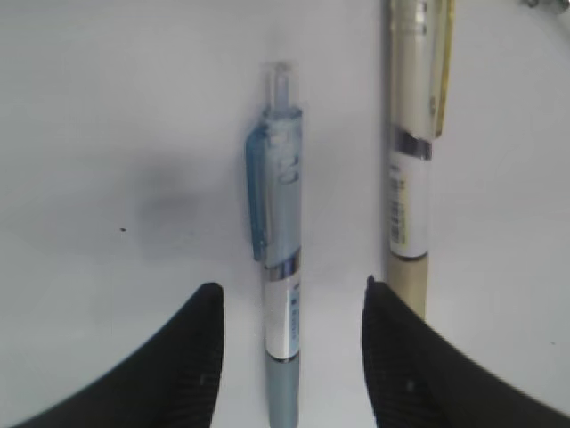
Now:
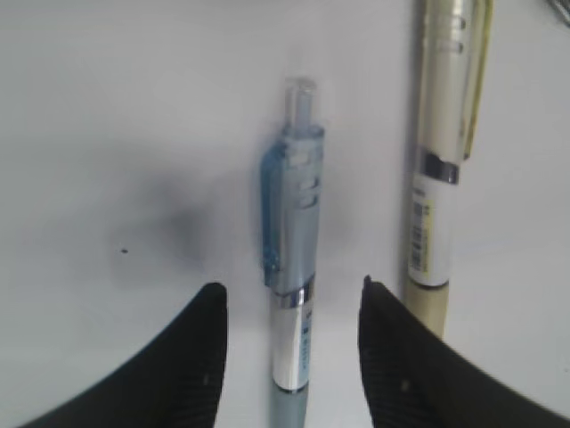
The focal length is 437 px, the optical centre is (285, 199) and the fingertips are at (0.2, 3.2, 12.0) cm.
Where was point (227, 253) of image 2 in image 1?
[219, 231]
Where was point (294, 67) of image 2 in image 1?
[272, 54]
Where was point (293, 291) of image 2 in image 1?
[281, 263]
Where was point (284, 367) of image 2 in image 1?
[276, 337]
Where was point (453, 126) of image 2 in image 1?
[423, 104]
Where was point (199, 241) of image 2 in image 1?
[194, 220]
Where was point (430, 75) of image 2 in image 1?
[399, 57]
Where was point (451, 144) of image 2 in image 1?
[422, 122]
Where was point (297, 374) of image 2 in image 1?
[289, 344]
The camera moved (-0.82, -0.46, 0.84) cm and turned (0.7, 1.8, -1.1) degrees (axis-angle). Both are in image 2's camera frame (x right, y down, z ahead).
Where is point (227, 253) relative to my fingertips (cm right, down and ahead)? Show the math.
Same point in image 1: (219, 231)
Lens distortion: small
With the camera's turn undone = (219, 231) rotated by (-0.7, -1.8, 1.1) degrees = (204, 235)
Disparity in x = 204 - 227 = -23 px
Pixels from centre = 204 - 285 = -81 px
Depth = (focal length · move right - pixels from centre · move ahead) / disparity = (437 · (-0.82) - (-81) · 0.84) / (-23) = (-358.34 - (-68.04)) / (-23) = -290.3 / (-23) = 12.6 cm
Right of the camera = (x - centre x) · depth / focal length = (227 - 285) · 12.6 / 437 = -1.7 cm
Down from the camera = (y - centre y) · depth / focal length = (253 - 199) · 12.6 / 437 = 1.6 cm
Offset = (right, down, depth) - fingertips = (-1.7, 1.6, 12.6) - (0.2, 3.2, 12.0) = (-1.9, -1.6, 0.6) cm
Between the fingers? maybe
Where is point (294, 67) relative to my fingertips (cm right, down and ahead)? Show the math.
Same point in image 1: (272, 54)
Lens distortion: small
With the camera's turn undone = (272, 54) rotated by (-0.7, -1.8, 1.1) degrees = (261, 59)
Disparity in x = 261 - 294 = -33 px
Pixels from centre = 261 - 285 = -24 px
Depth = (focal length · move right - pixels from centre · move ahead) / disparity = (437 · (-0.82) - (-24) · 0.84) / (-33) = (-358.34 - (-20.16)) / (-33) = -338.18 / (-33) = 10.2 cm
Right of the camera = (x - centre x) · depth / focal length = (294 - 285) · 10.2 / 437 = 0.2 cm
Down from the camera = (y - centre y) · depth / focal length = (67 - 199) · 10.2 / 437 = -3.1 cm
Offset = (right, down, depth) - fingertips = (0.2, -3.1, 10.2) - (0.2, 3.2, 12.0) = (0.0, -6.3, -1.8) cm
Between the fingers? no
